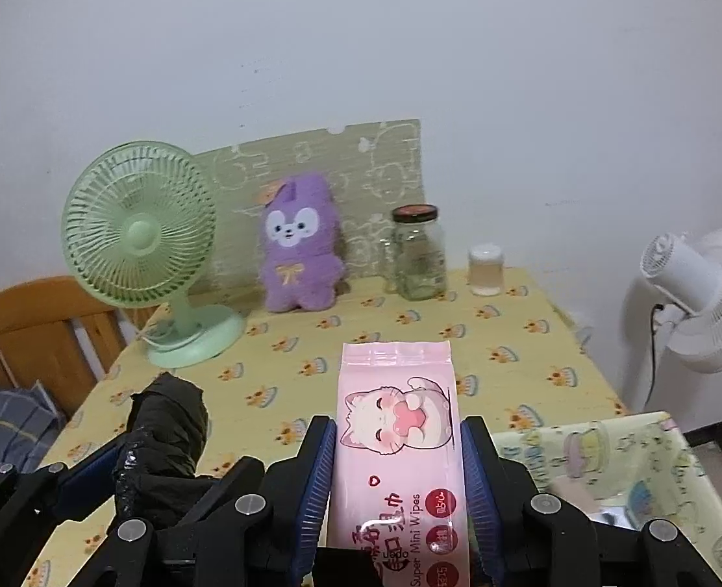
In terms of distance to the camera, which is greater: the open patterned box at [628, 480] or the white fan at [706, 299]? white fan
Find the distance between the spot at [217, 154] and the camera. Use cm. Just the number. 65.9
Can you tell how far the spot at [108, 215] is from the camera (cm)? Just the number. 41.2
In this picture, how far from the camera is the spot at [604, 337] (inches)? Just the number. 30.6
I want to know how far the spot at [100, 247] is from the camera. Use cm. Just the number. 41.9
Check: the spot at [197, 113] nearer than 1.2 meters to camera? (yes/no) yes
